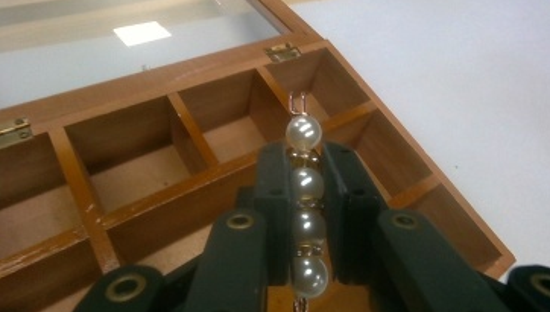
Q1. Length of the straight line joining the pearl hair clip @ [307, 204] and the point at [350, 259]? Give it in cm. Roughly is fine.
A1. 2

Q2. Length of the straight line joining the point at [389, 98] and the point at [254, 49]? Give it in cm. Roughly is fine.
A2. 15

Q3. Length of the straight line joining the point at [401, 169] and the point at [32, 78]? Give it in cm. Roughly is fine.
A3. 27

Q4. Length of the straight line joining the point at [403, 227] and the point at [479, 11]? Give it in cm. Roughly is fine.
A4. 49

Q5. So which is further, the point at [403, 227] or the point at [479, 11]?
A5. point at [479, 11]

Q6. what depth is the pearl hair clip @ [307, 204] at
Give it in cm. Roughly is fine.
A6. 9

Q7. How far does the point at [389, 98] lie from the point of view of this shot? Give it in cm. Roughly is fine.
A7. 31

